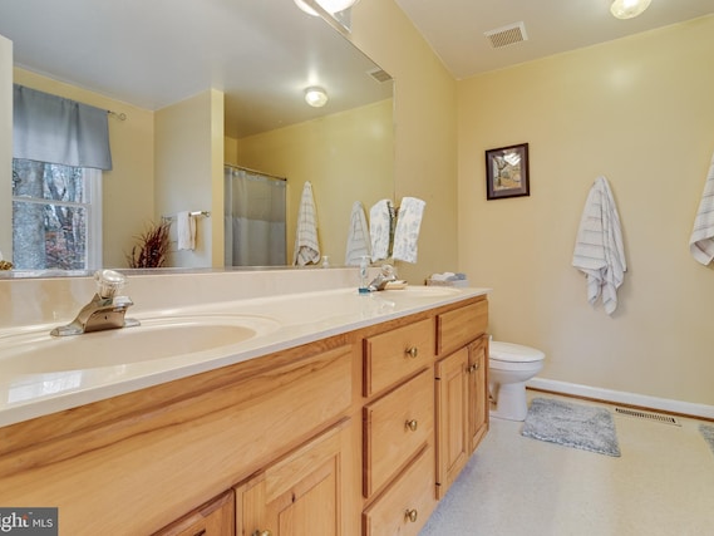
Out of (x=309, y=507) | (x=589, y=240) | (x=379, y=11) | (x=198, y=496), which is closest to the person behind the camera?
(x=198, y=496)

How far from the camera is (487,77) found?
8.98 feet

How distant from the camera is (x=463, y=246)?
2868 mm

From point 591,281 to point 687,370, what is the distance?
76cm

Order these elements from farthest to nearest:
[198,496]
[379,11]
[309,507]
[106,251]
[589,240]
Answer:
1. [589,240]
2. [379,11]
3. [106,251]
4. [309,507]
5. [198,496]

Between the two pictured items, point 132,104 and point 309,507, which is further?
point 132,104

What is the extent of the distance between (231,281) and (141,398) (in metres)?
0.75

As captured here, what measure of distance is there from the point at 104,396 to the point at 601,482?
1934 millimetres

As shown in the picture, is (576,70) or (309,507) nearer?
(309,507)

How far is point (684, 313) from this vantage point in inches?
81.7

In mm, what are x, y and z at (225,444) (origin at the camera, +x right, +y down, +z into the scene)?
(-194, 262, 518)

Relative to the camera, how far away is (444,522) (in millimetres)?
1298

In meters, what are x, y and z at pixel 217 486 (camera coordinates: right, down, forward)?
(-0.20, 0.32, 0.51)

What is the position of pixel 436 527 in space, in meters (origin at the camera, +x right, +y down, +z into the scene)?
(0.30, 0.97, 1.28)

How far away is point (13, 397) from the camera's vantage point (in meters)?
0.35

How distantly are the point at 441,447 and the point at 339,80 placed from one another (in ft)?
5.27

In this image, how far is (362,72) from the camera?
67.7 inches

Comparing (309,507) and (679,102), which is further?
(679,102)

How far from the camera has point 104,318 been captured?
72cm

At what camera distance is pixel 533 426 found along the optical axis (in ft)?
6.53

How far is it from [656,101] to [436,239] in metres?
1.66

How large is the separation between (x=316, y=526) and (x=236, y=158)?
1.09 m

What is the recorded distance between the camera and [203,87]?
3.61 feet
